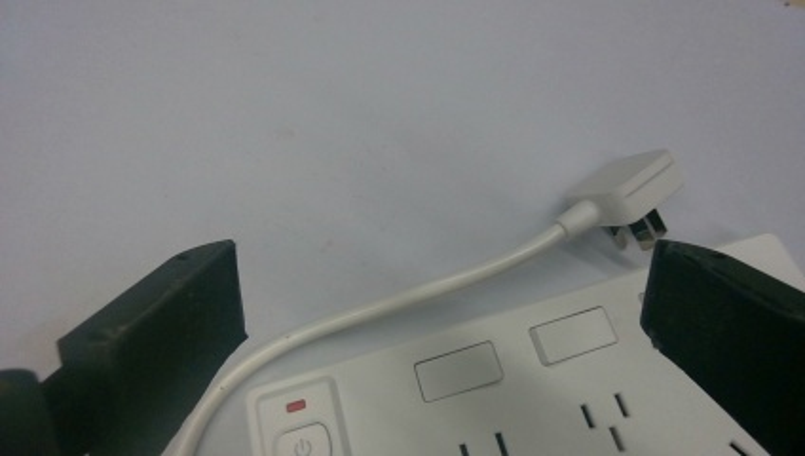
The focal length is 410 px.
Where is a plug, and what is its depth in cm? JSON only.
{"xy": [619, 194], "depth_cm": 15.7}
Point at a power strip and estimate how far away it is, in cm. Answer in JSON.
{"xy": [538, 380], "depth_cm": 14.4}
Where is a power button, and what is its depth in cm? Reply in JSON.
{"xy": [302, 436], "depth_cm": 13.9}
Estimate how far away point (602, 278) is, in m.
0.18
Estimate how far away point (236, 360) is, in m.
0.17
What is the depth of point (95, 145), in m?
0.22
